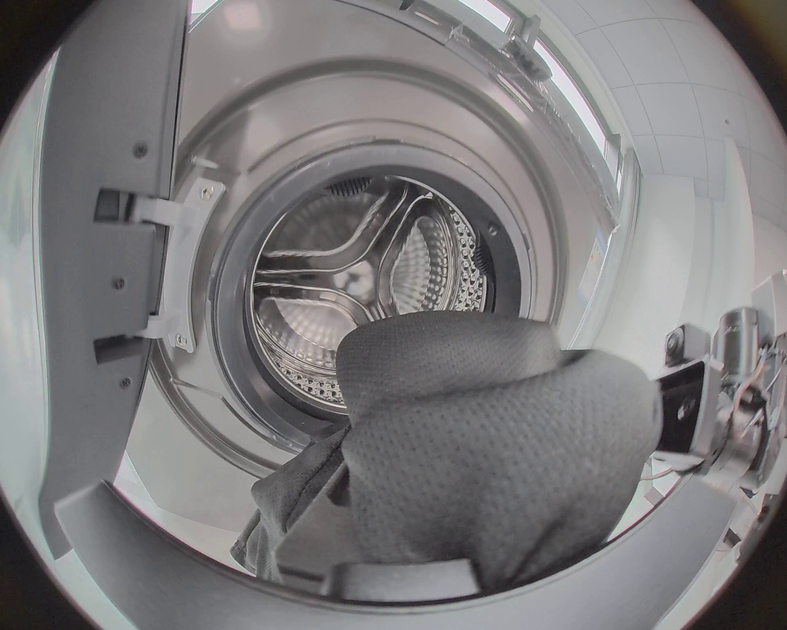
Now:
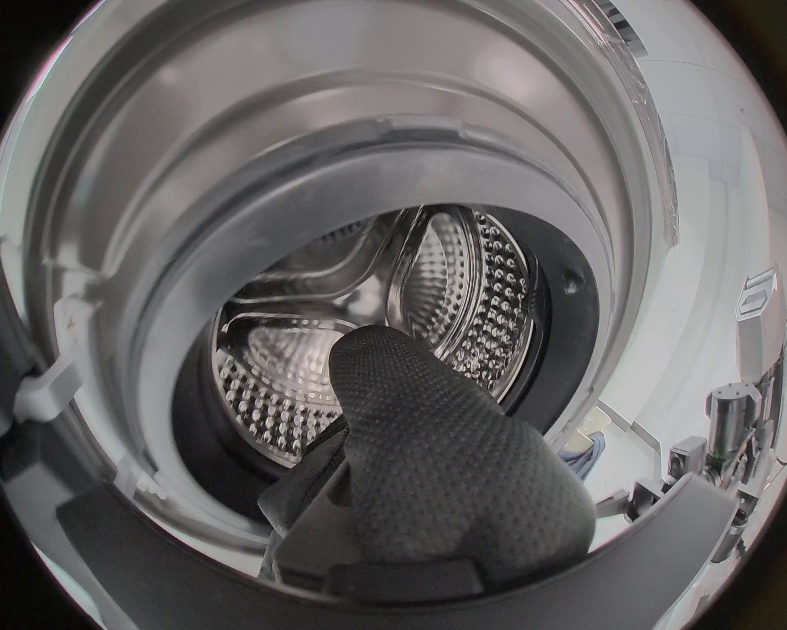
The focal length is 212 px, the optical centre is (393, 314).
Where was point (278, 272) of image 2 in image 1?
[290, 249]
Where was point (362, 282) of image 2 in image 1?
[358, 263]
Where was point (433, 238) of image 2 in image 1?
[418, 236]
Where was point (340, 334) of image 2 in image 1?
[339, 309]
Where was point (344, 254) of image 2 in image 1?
[346, 239]
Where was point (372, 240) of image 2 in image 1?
[370, 230]
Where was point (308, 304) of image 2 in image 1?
[312, 279]
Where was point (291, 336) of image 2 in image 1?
[296, 307]
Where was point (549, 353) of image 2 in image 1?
[495, 297]
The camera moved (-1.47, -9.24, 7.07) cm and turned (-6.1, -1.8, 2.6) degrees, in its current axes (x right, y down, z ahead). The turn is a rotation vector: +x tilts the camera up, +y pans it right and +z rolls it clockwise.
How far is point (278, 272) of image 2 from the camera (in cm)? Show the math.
Same point in image 1: (290, 249)
Lens distortion: too large to triangulate
Depth by eye ≈ 30.3 cm
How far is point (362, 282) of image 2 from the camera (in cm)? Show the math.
Same point in image 1: (358, 263)
Lens distortion: small
Without the rotation = (358, 263) rotated by (6.1, 1.8, -2.6) degrees = (361, 240)
Parallax in y = 240 − 282 = -42 px
Pixels from centre = 240 − 314 = -74 px
Depth = (focal length × move down − pixels from centre × move ahead) ÷ parallax = (212 × (-9.24) − (-74) × 7.07) ÷ (-42) = (-1958.88 − (-523.18)) ÷ (-42) = -1435.7 ÷ (-42) = 34.2 cm
